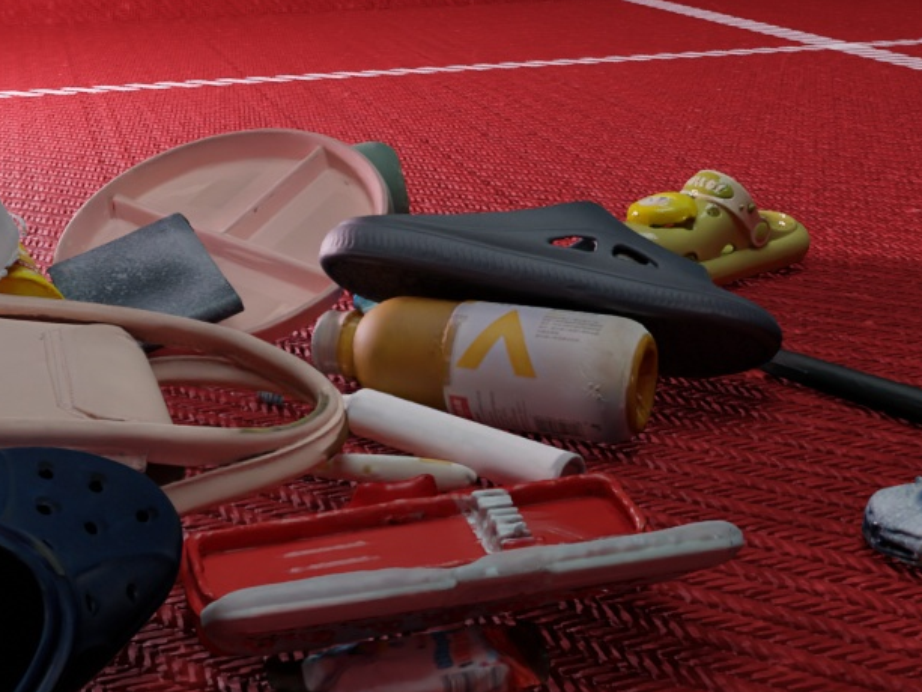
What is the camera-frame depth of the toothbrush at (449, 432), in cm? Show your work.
Opposite edges: (343, 398), (580, 473)
Real span parallel to the image plane ≈ 13.1 cm
Span in the image = √((580 - 343)² + (473 - 398)²) = 249 px
Focal length ≈ 1380 px
Depth = focal length × real span / span in the image = 1380 × 13.1 / 249 = 72.6 cm
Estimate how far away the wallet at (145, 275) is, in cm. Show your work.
Opposite edges: (47, 272), (223, 274)
Real span parallel to the image plane ≈ 11.1 cm
Span in the image = √((223 - 47)² + (274 - 272)²) = 176 px
Depth = focal length × real span / span in the image = 1380 × 11.1 / 176 = 87.0 cm
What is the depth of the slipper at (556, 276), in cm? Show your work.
Opposite edges: (331, 229), (781, 346)
Real span parallel to the image plane ≈ 26.7 cm
Span in the image = √((781 - 331)² + (346 - 229)²) = 465 px
Depth = focal length × real span / span in the image = 1380 × 26.7 / 465 = 79.2 cm
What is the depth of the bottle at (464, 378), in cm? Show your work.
Opposite edges: (311, 345), (656, 386)
Real span parallel to the image plane ≈ 19.0 cm
Span in the image = √((656 - 311)² + (386 - 345)²) = 347 px
Depth = focal length × real span / span in the image = 1380 × 19.0 / 347 = 75.6 cm
